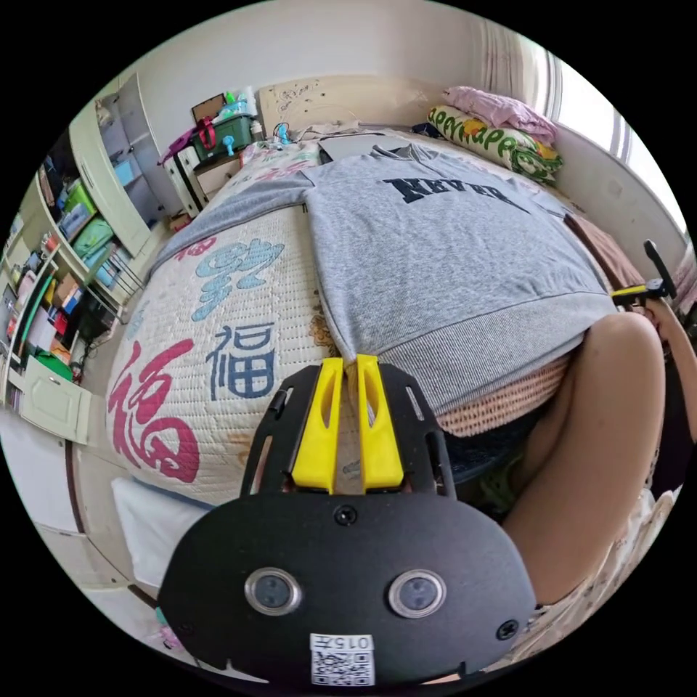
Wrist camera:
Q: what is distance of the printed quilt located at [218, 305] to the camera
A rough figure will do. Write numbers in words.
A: Thirty-three centimetres.
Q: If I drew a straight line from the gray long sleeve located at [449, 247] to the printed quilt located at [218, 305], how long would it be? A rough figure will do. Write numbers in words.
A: Forty-four centimetres.
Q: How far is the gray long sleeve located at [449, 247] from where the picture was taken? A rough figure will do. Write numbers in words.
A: Thirty-two centimetres.
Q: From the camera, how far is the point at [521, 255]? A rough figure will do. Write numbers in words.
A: Thirty centimetres.
